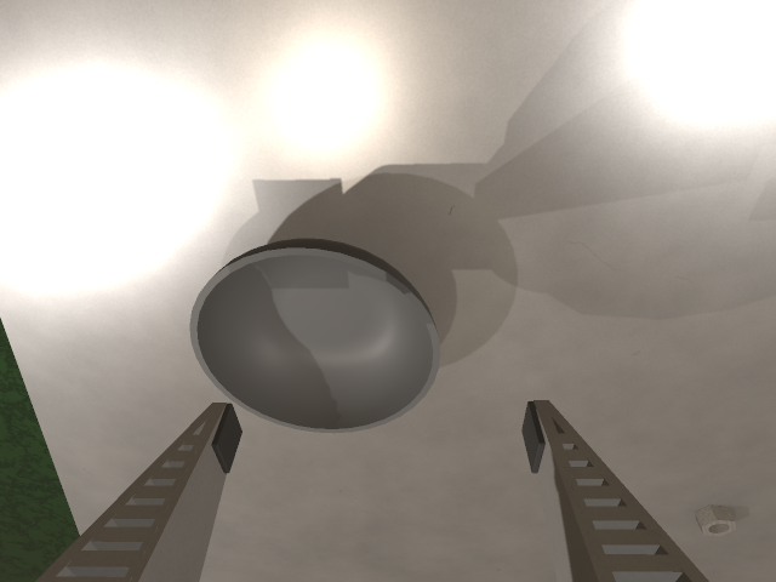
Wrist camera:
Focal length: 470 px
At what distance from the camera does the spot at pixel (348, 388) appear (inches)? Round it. Looks like 9in.
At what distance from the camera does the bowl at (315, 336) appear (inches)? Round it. Looks like 9in.
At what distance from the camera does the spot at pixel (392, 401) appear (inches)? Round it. Looks like 9in.
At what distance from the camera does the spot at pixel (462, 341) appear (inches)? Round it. Looks like 9in.
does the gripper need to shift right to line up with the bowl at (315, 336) No
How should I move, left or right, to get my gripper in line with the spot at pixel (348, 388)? For the spot at pixel (348, 388), it's left.
